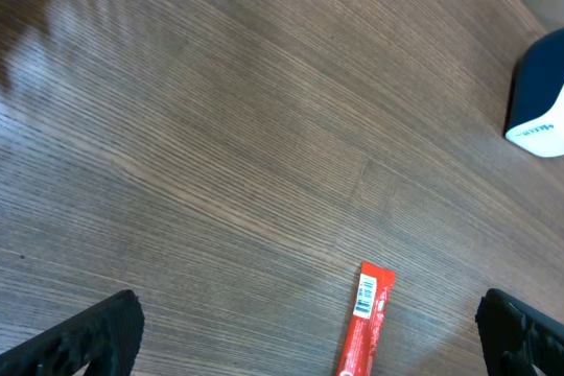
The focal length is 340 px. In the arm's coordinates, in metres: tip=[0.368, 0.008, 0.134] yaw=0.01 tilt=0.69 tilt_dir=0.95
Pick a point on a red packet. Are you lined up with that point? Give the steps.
Red packet: at (377, 278)
Going straight down, the gripper lands at: (213, 255)
Offset right in the picture ≈ 0.135 m
Offset up in the picture ≈ -0.024 m
Picture right, in the arm's axes = (cos(yaw), sin(yaw)) = (cos(0.01), sin(0.01)) = (1.000, 0.010)
Picture up, in the arm's axes = (-sin(yaw), cos(yaw)) = (-0.010, 1.000)
Move = offset right · picture right + offset up · picture up = 0.135 · (1.000, 0.010) + (-0.024) · (-0.010, 1.000) = (0.135, -0.023) m
New position = tip + move = (0.368, 0.008) + (0.135, -0.023) = (0.503, -0.015) m
Distance to move = √(0.135² + (-0.023)²) = 0.137 m
Lined up (within 0.02 m)? 0.137 ≥ 0.02, so no
